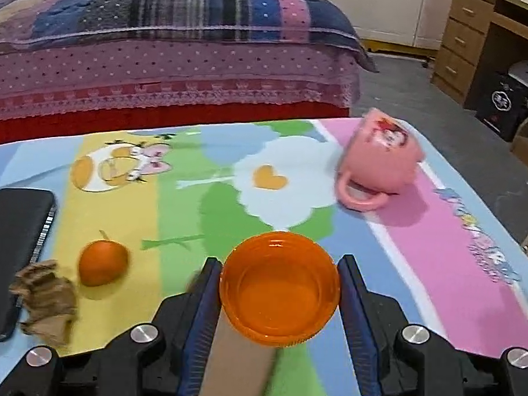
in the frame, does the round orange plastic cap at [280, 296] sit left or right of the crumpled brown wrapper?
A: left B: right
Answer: B: right
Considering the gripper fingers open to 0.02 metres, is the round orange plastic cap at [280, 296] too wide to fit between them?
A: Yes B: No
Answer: A: Yes
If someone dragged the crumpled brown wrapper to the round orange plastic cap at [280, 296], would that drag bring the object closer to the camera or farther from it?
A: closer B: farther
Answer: A: closer
